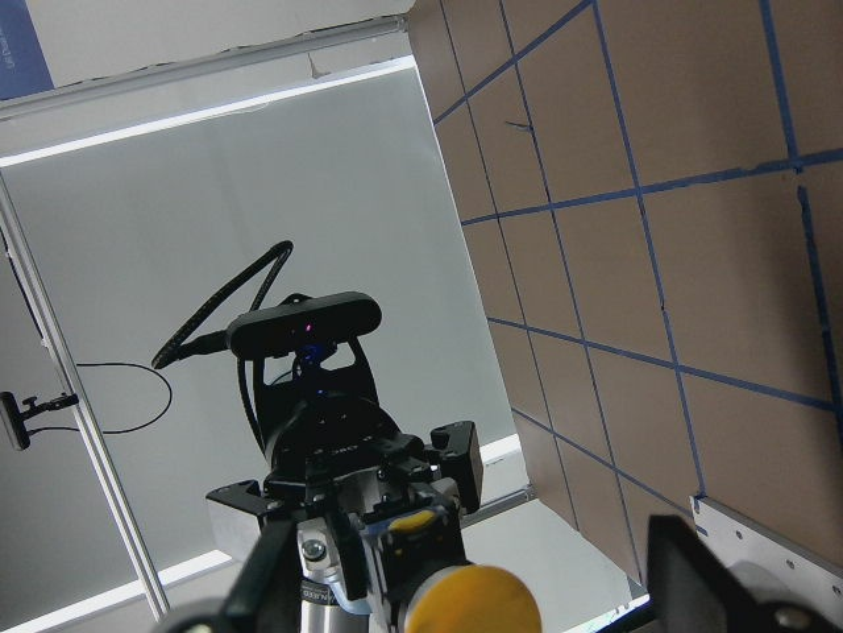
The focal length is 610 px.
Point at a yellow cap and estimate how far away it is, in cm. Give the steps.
Pixel: (478, 599)
Edges: (414, 598), (534, 598)
Span in pixels = 534 − 414 = 120 px
True span ≈ 3.1 cm
Depth = focal length × true span / span in pixels = 610 × 3.1 / 120 = 15.8 cm
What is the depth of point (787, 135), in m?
0.54
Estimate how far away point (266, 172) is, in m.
2.28
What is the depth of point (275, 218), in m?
2.30
